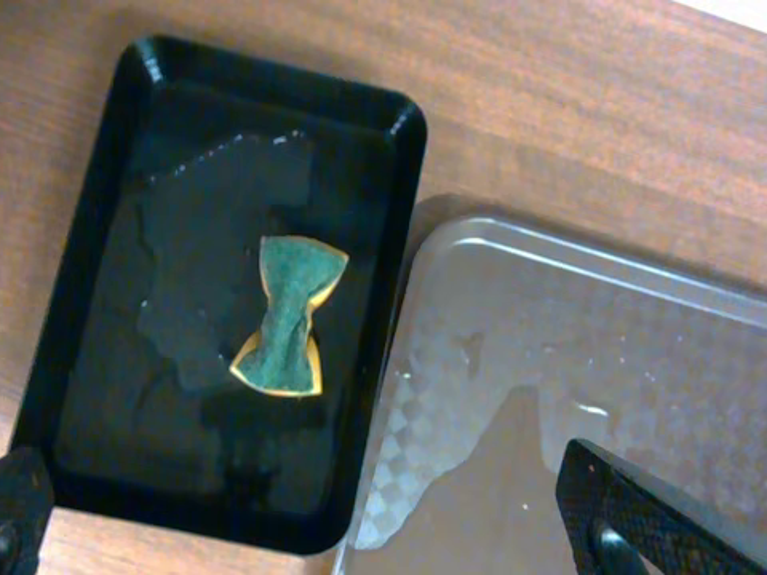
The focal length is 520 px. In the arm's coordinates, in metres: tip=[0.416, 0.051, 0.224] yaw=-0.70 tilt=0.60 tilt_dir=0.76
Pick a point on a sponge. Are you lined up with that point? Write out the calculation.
Sponge: at (277, 364)
Spot straight below the gripper: (279, 396)
Gap right in the picture ≈ -0.002 m
Gap up in the picture ≈ 0.018 m
Picture right, in the arm's axes = (cos(yaw), sin(yaw)) = (cos(-0.70), sin(-0.70)) = (0.765, -0.644)
Picture up, in the arm's axes = (-sin(yaw), cos(yaw)) = (0.644, 0.765)
Move = gap right × picture right + gap up × picture up = -0.002 × (0.765, -0.644) + 0.018 × (0.644, 0.765) = (0.010, 0.015) m
Target = tip + move = (0.416, 0.051) + (0.010, 0.015) = (0.426, 0.066) m
Distance to move = √(0.010² + 0.015²) = 0.018 m
Lined up (within 0.02 m)? 0.018 < 0.02, so yes
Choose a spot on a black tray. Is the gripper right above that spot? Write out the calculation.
Black tray: at (251, 149)
Spot straight below the gripper: (279, 396)
Gap right in the picture ≈ -0.021 m
Gap up in the picture ≈ 0.159 m
Picture right, in the arm's axes = (cos(yaw), sin(yaw)) = (cos(-0.70), sin(-0.70)) = (0.765, -0.644)
Picture up, in the arm's axes = (-sin(yaw), cos(yaw)) = (0.644, 0.765)
Move = gap right × picture right + gap up × picture up = -0.021 × (0.765, -0.644) + 0.159 × (0.644, 0.765) = (0.086, 0.135) m
Target = tip + move = (0.416, 0.051) + (0.086, 0.135) = (0.502, 0.186) m
Distance to move = √(0.086² + 0.135²) = 0.160 m
Lined up (within 0.02 m)? 0.160 ≥ 0.02, so no
